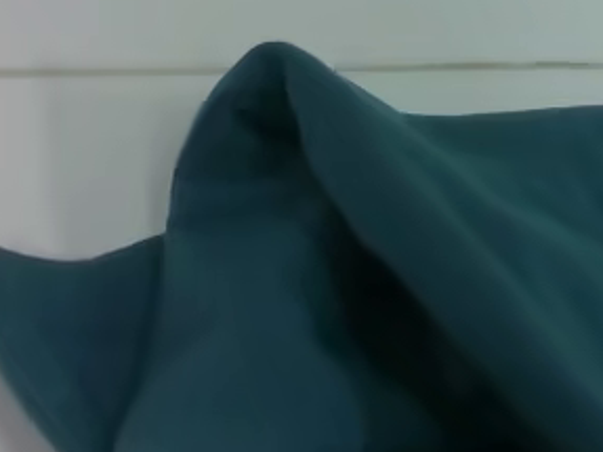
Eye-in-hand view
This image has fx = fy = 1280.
Calculate the distance from the point at (91,316) to the point at (429,347). Report lengths in meters. No need to be exact.
Around 0.08 m.

Estimate the real-world distance between the point at (530,434) and the point at (181,379). Report lengths in meters. No need to be exact.
Best guess: 0.08 m.

For this image, determine the depth of the point at (137,198). Report lengths in meters. No need to be exact.
Its depth is about 0.31 m.

Could you estimate how far the point at (181,379) is from the camera? Report lengths in meters. No need to be exact.
It's roughly 0.27 m from the lens.

